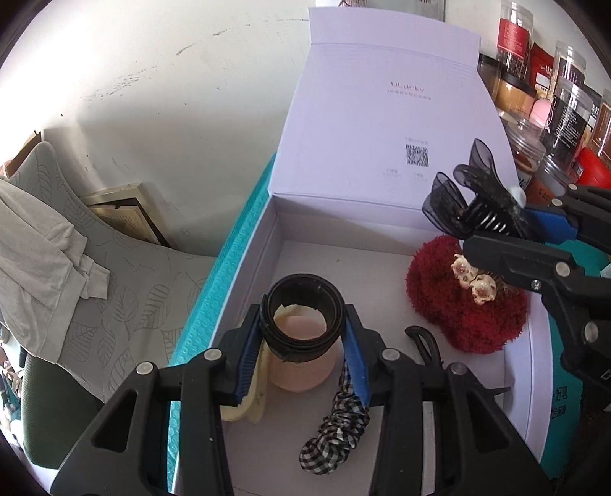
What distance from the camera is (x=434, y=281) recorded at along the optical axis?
14.8 cm

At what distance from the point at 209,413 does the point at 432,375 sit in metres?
0.076

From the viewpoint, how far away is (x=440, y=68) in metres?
0.173

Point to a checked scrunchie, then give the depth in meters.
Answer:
(336,427), 0.110 meters

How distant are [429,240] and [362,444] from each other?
163 mm

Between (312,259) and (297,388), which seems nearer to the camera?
(297,388)

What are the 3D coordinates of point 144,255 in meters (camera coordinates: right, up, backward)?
(-0.452, -0.020, -0.578)

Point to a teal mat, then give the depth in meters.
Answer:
(214,298), 0.195 meters

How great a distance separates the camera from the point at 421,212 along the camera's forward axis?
14.9 cm

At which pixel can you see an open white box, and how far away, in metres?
(344, 267), 0.197 metres

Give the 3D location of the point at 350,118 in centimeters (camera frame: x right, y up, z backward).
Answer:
(4.0, 10.7, -17.2)

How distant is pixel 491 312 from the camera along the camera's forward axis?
4.55 inches

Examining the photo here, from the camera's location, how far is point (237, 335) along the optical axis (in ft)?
0.305

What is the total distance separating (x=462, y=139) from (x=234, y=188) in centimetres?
46.0

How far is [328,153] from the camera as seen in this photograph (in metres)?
0.169

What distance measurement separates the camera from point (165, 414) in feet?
0.188

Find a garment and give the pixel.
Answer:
(38, 237)

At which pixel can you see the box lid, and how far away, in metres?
(382, 115), 0.168 metres

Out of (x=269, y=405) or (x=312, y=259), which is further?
(x=312, y=259)

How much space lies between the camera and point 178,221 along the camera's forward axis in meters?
0.626

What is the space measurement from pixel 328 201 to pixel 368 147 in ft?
0.179

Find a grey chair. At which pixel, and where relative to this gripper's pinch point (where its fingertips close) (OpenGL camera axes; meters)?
[145,290], offset (-0.424, -0.079, -0.408)

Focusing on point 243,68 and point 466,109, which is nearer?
point 466,109
